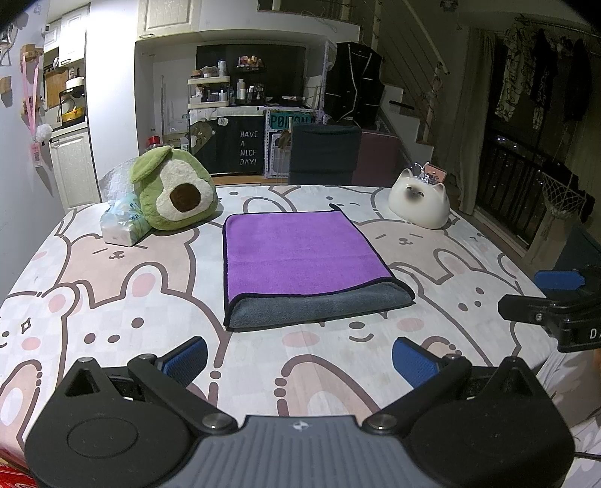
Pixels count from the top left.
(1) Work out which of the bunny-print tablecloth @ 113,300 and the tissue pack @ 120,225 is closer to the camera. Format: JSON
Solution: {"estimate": "bunny-print tablecloth"}
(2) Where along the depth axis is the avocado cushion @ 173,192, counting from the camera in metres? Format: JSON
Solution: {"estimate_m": 0.52}
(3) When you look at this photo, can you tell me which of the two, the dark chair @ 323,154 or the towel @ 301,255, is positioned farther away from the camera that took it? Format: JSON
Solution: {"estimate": "dark chair"}
